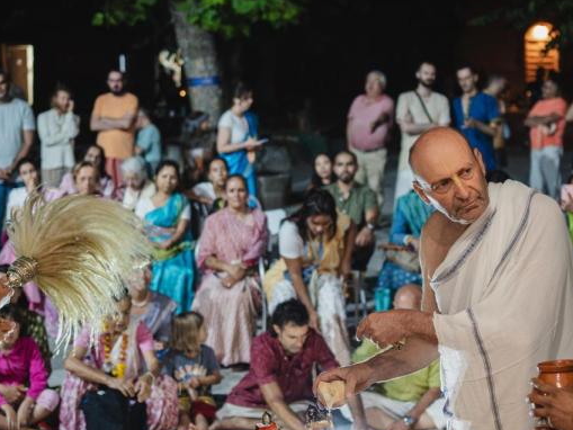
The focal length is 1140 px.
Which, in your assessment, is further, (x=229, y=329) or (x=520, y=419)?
(x=229, y=329)

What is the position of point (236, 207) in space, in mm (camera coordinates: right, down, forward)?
(-406, -59, 9394)

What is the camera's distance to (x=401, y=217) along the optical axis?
9653mm

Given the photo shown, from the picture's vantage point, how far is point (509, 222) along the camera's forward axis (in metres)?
3.99

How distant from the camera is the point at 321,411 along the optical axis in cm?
444

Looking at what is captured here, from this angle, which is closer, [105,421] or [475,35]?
[105,421]

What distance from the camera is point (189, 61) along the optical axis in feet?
57.9

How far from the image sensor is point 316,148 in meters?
20.9

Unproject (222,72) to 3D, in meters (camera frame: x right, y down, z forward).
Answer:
(-1.05, -2.34, 18.87)

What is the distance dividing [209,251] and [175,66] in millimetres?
18383

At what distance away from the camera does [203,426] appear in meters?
7.40

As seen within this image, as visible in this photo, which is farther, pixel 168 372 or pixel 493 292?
pixel 168 372

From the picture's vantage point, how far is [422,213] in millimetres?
9558

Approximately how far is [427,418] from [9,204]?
520 centimetres

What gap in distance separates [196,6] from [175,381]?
9645 millimetres

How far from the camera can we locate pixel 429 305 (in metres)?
4.34

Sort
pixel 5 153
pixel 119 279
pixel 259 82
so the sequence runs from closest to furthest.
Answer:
pixel 119 279 < pixel 5 153 < pixel 259 82

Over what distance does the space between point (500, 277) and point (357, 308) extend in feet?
17.8

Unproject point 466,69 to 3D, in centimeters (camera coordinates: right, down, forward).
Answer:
(197, -160, 1255)

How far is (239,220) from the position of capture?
9.35 meters

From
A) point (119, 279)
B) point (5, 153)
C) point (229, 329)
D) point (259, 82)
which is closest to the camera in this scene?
point (119, 279)

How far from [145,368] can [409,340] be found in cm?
368

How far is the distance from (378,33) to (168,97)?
6.75 m
